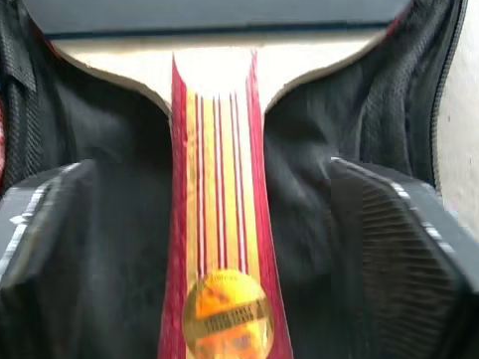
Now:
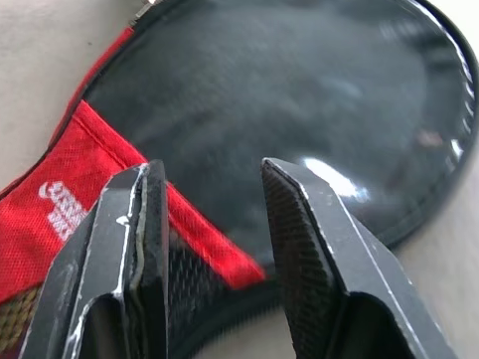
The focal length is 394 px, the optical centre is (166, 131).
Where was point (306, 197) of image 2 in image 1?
on the gripper
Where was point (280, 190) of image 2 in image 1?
on the gripper
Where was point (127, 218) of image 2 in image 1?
on the gripper
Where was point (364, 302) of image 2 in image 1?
on the gripper
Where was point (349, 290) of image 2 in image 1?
on the gripper
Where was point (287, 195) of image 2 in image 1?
on the gripper
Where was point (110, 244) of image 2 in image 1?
on the gripper
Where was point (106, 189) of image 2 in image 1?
on the gripper
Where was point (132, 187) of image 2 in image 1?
on the gripper
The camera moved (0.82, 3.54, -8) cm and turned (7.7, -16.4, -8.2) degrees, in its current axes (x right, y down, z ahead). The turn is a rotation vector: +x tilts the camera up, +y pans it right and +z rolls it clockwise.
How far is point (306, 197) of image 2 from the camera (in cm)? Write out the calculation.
In image 1: it moves with the camera, so can't triangulate
Depth by eye ≈ 7.2 cm
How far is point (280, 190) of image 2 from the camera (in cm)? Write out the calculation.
In image 1: it moves with the camera, so can't triangulate
Depth by eye ≈ 8.1 cm
